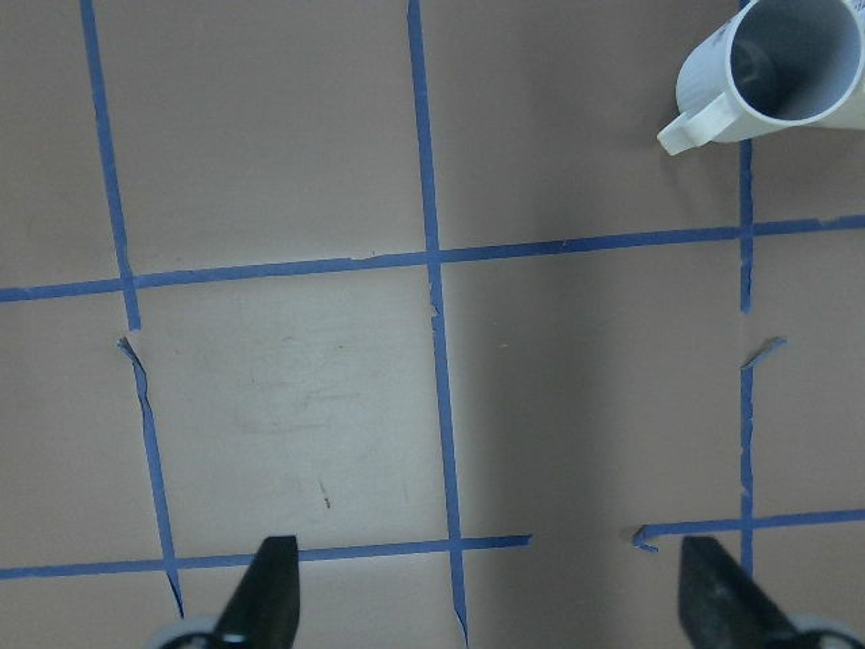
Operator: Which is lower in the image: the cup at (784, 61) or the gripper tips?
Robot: The gripper tips.
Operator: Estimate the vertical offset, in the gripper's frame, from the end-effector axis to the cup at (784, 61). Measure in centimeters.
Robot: 21.3 up
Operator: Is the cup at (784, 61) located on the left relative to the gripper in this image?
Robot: No.
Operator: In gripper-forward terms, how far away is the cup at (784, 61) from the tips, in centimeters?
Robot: 31.2
